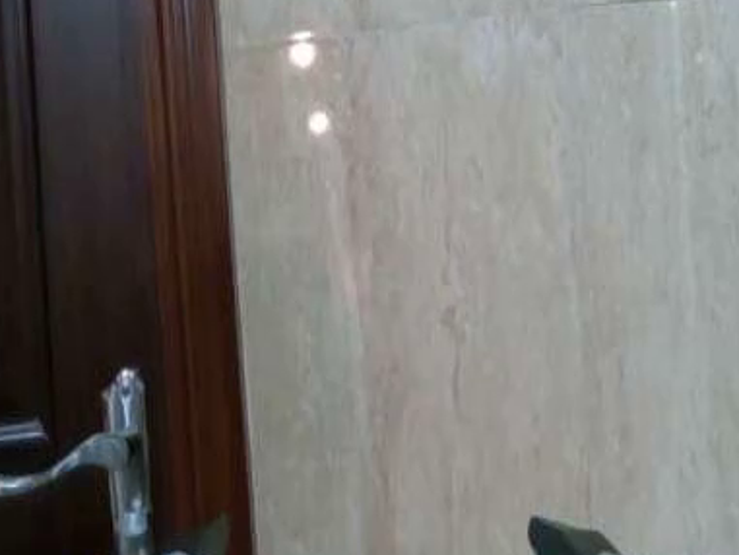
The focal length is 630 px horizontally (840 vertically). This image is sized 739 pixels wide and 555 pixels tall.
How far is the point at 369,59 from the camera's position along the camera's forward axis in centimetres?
46.5

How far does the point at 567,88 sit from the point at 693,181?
10.4cm

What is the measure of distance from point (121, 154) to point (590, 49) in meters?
0.39

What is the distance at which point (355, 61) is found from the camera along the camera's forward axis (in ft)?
1.52

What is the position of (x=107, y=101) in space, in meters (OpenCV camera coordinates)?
(-0.231, -0.116, 0.547)

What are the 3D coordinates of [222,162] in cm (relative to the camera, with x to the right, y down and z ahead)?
(-10.4, -6.0, 43.8)

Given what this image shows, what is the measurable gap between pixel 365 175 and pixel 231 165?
0.322 ft

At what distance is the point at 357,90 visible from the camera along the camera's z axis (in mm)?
464

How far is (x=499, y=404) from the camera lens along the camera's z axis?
453mm

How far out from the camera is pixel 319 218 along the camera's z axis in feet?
1.50

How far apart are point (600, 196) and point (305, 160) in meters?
0.21

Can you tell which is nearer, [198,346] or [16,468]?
[198,346]

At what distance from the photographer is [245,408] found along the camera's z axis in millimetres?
434

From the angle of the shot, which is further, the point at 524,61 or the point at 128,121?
the point at 128,121

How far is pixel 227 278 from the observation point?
1.420 ft

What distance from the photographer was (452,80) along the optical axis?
0.47 metres

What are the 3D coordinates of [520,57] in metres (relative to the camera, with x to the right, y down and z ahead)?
(0.110, -0.120, 0.466)

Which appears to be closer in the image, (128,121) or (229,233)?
(229,233)

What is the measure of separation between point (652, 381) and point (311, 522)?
0.26 meters

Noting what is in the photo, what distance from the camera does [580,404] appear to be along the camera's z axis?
45.4cm

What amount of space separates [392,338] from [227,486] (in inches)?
5.55
